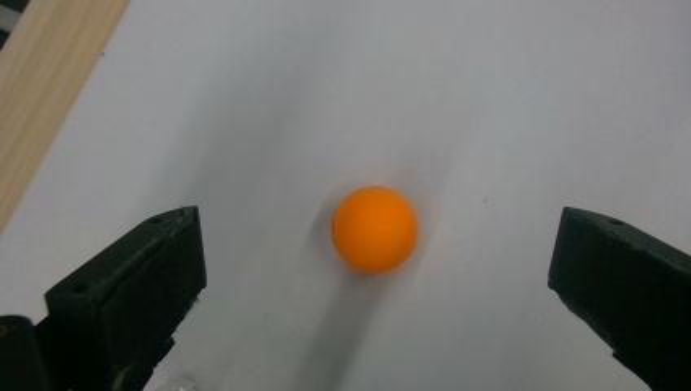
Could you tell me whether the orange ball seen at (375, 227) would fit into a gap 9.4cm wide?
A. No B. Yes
B
